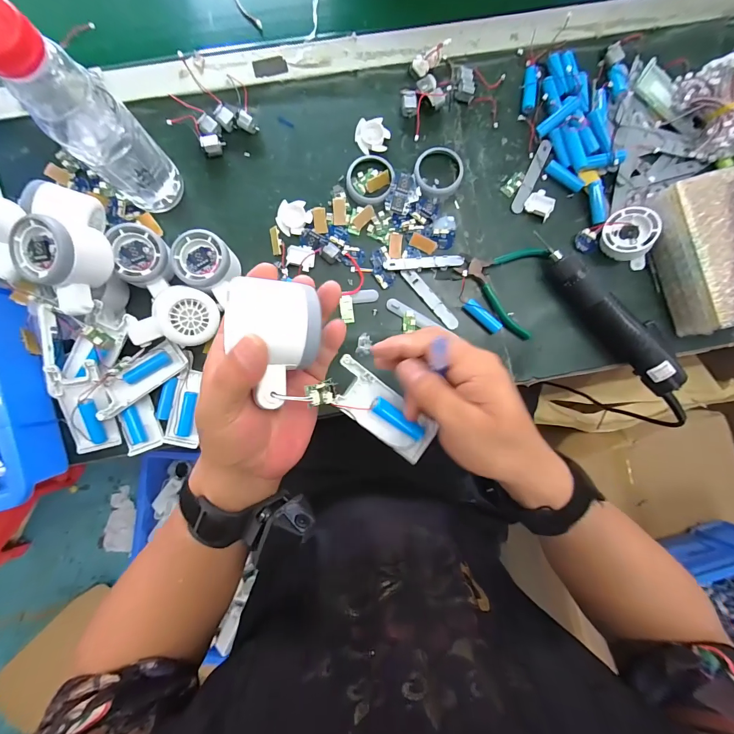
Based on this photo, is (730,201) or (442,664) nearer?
(442,664)

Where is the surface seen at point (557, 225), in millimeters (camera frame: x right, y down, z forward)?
(234, -173, 425)

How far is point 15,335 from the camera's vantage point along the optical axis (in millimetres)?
352

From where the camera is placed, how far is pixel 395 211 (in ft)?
1.358

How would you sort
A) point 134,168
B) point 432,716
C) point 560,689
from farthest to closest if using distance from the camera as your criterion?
point 134,168, point 560,689, point 432,716

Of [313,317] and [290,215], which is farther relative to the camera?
[290,215]

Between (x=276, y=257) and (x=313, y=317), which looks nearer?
(x=313, y=317)

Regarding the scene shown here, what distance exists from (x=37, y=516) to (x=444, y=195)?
1466 millimetres

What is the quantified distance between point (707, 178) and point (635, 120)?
0.115 m

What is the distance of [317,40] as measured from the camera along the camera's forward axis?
1.377 ft

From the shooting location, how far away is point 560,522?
0.257 meters

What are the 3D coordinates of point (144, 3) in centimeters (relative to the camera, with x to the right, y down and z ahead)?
(-25.9, -42.4, 40.5)

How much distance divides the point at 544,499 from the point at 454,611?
108mm

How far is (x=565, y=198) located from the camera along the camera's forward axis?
42.7 cm

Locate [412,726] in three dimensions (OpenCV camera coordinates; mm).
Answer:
(24, 186, 180)

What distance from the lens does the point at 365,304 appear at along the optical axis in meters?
0.415

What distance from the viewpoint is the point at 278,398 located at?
222mm

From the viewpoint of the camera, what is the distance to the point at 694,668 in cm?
25.2

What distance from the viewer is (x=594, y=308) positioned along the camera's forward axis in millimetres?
393

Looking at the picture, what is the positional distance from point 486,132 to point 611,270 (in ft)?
0.764

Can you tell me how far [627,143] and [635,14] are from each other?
0.149m

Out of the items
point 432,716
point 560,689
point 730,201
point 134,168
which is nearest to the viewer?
point 432,716

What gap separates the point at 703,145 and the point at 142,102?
655 millimetres
